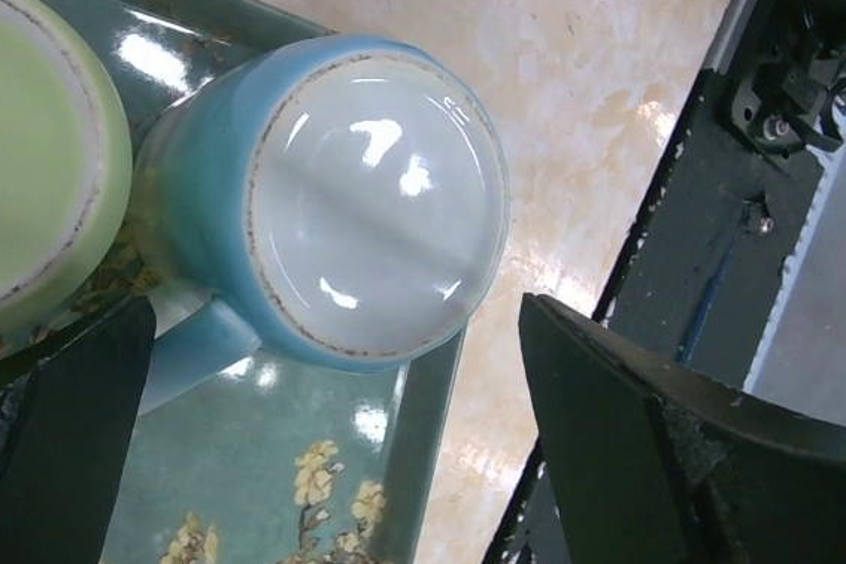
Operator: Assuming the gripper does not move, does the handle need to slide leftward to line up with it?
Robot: no
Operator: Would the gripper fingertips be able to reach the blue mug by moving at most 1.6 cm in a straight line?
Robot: no
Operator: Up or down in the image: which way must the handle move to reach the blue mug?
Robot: up
